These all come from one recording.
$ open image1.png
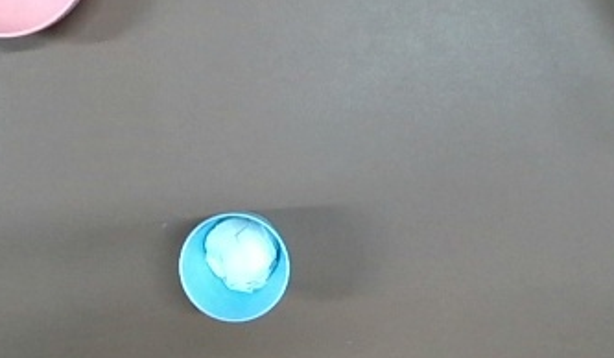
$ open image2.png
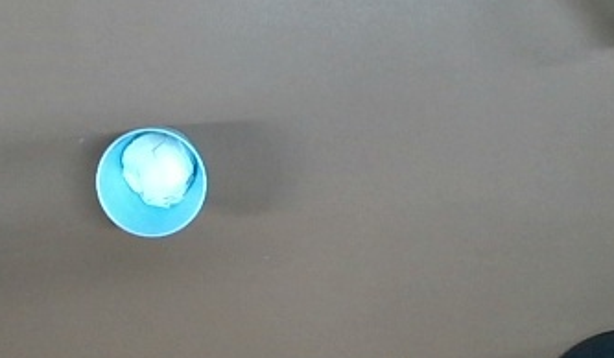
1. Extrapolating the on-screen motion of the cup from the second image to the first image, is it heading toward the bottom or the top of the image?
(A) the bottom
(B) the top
A
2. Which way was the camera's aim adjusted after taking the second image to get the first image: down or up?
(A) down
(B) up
B
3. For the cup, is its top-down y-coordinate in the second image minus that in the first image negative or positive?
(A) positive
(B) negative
B
